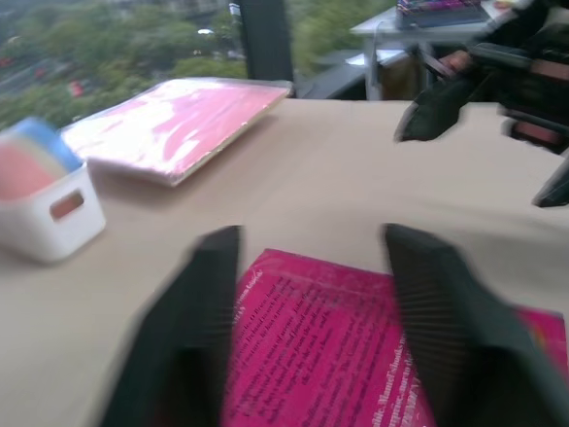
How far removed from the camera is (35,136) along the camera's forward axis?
375mm

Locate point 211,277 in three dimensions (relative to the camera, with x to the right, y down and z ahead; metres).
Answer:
(-0.014, 0.013, 0.075)

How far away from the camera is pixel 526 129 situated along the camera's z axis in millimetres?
220

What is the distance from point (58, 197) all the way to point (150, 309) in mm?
351

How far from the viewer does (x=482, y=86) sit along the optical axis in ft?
0.74

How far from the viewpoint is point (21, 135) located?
1.213 ft

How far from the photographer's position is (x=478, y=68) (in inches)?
8.79

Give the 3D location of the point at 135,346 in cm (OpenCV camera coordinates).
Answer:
(-2.5, 2.2, 6.4)

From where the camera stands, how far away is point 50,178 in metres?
0.36

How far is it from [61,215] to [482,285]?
0.39 meters

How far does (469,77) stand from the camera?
0.23m

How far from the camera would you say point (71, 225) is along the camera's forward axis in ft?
1.23

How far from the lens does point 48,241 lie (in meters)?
0.36

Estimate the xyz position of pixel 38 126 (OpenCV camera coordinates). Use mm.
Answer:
(-254, -89, 387)
